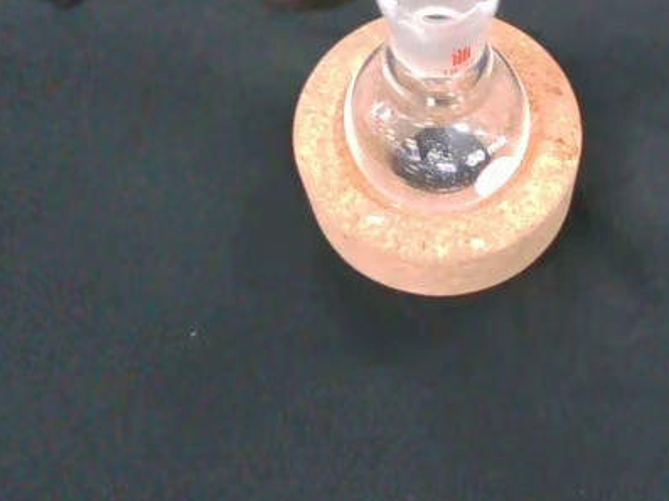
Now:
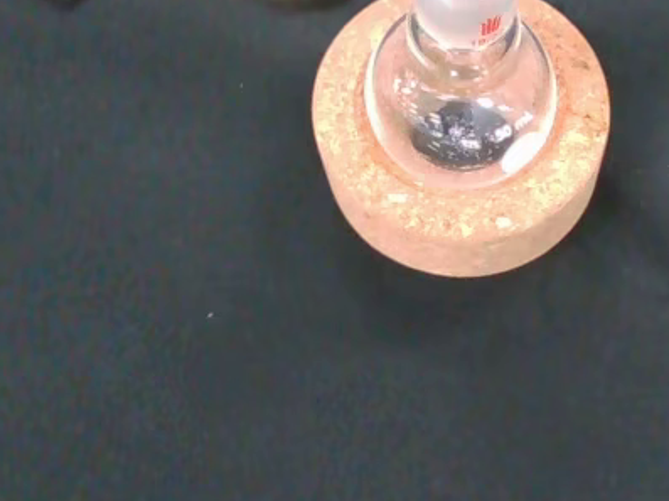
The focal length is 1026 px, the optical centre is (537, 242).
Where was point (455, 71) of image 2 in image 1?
[432, 98]
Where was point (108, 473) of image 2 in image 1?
[94, 487]
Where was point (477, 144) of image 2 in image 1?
[454, 167]
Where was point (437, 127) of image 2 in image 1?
[413, 152]
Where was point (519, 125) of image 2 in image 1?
[492, 150]
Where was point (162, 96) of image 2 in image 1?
[150, 121]
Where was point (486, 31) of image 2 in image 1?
[457, 61]
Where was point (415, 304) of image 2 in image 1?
[393, 322]
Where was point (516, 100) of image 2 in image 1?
[491, 125]
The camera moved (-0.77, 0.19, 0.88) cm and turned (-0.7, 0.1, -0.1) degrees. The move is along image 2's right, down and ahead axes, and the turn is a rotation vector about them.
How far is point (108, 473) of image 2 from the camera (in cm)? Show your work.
Match in image 1: (94, 487)
Lens distortion: small
With the camera's turn undone = (94, 487) rotated by (0.7, -0.1, 0.1) degrees = (93, 473)
Shift in x = 93 − 108 = -15 px
Pixels from centre = 93 − 537 = -444 px
Depth = (focal length × move right − pixels from centre × move ahead) / shift = (1026 × (-0.77) − (-444) × 0.88) / (-15) = (-790.02 − (-390.72)) / (-15) = -399.3 / (-15) = 26.6 cm
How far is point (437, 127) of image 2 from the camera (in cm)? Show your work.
Match in image 1: (413, 152)
Lens distortion: small
With the camera's turn undone = (413, 152) rotated by (0.7, -0.1, 0.1) degrees = (411, 139)
Shift in x = 411 − 437 = -26 px
Pixels from centre = 411 − 537 = -126 px
Depth = (focal length × move right − pixels from centre × move ahead) / shift = (1026 × (-0.77) − (-126) × 0.88) / (-26) = (-790.02 − (-110.88)) / (-26) = -679.14 / (-26) = 26.1 cm
